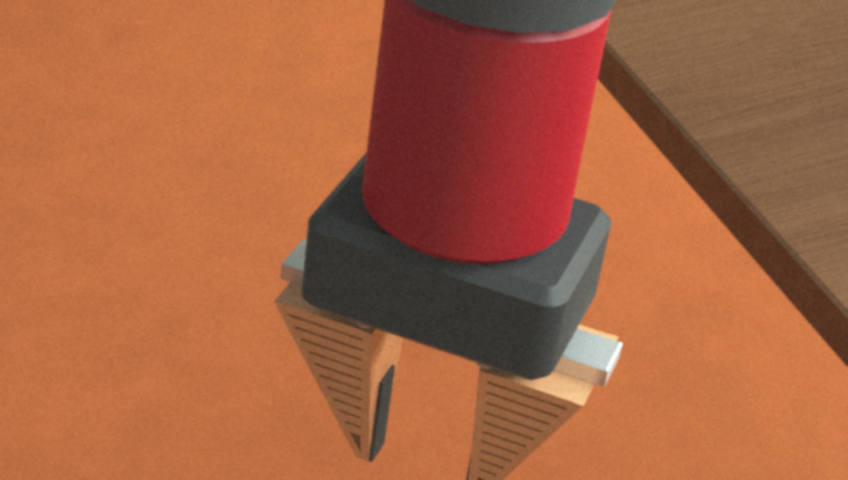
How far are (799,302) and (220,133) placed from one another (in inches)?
53.69

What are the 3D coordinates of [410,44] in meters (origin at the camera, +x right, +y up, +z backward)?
(-0.003, 0.046, -0.402)

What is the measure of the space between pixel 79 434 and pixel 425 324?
1328 millimetres

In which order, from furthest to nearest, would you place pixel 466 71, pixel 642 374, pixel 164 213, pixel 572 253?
1. pixel 164 213
2. pixel 642 374
3. pixel 572 253
4. pixel 466 71

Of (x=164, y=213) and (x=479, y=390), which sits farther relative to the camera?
(x=164, y=213)

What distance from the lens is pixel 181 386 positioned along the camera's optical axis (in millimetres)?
1766

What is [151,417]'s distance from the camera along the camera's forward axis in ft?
5.681

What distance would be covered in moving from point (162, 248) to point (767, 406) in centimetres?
68.7

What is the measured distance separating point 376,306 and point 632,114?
51.1 centimetres

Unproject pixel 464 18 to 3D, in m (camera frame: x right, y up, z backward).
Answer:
(0.009, 0.050, -0.388)

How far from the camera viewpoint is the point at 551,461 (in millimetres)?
1702

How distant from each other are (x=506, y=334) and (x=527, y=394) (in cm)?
2.5

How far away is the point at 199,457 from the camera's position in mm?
1692

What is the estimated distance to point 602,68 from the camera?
0.952 m

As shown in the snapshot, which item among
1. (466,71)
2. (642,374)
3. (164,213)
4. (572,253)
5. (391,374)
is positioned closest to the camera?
(466,71)

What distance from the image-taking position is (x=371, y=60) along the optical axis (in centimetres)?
223.1

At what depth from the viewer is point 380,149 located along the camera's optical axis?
0.424 metres

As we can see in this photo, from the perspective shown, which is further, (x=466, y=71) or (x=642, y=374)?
(x=642, y=374)

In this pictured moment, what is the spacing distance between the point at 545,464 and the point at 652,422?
127 millimetres

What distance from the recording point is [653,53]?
93.6 cm

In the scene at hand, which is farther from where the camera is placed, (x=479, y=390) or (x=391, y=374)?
(x=391, y=374)

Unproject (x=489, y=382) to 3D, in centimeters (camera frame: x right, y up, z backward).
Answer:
(1.7, -3.8, -45.5)

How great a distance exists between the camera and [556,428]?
455 millimetres
